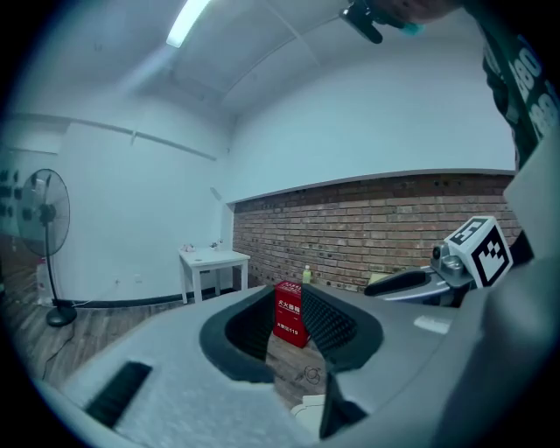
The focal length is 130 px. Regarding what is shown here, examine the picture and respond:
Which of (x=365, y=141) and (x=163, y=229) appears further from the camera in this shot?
(x=163, y=229)

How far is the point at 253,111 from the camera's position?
166.5 centimetres

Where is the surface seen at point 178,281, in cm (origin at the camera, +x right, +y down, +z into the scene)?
(-137.4, 78.9, 140.4)

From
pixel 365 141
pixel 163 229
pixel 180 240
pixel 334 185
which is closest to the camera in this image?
pixel 365 141

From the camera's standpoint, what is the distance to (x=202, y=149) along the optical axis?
5.339 ft

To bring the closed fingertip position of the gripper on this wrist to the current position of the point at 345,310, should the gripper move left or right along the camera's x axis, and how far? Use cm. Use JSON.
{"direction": "right", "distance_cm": 2.4}

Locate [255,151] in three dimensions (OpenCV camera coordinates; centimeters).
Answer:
(-32.6, -86.7, 149.7)

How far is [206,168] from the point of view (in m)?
1.707

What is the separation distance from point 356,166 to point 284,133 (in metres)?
0.844

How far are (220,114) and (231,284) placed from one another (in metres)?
2.830

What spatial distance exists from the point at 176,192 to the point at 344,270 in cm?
204.5

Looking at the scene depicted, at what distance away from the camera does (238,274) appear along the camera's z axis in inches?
70.27

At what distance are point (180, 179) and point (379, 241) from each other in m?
2.224

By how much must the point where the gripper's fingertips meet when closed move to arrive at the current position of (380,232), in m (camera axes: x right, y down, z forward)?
(0.671, 0.018, 0.686)

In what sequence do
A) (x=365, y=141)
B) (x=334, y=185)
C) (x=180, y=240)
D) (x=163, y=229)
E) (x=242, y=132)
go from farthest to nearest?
(x=242, y=132), (x=180, y=240), (x=163, y=229), (x=334, y=185), (x=365, y=141)

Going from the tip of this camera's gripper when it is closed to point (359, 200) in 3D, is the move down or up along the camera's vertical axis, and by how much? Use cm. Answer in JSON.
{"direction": "up", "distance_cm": 21.3}

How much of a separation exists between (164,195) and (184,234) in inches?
21.62

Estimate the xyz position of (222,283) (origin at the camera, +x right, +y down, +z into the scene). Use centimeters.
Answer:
(-89.1, 92.5, 176.8)

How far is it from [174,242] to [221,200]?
2.930ft

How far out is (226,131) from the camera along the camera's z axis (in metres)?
1.883

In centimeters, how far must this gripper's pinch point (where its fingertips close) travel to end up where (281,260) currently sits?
125.1

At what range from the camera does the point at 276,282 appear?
4.374 feet

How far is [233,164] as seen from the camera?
181.8 centimetres

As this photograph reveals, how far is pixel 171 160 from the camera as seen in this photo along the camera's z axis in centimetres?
132.8

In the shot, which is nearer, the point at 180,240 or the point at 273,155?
the point at 273,155

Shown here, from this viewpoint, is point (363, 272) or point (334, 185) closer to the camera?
point (363, 272)

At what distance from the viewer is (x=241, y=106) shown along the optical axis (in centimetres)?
175.4
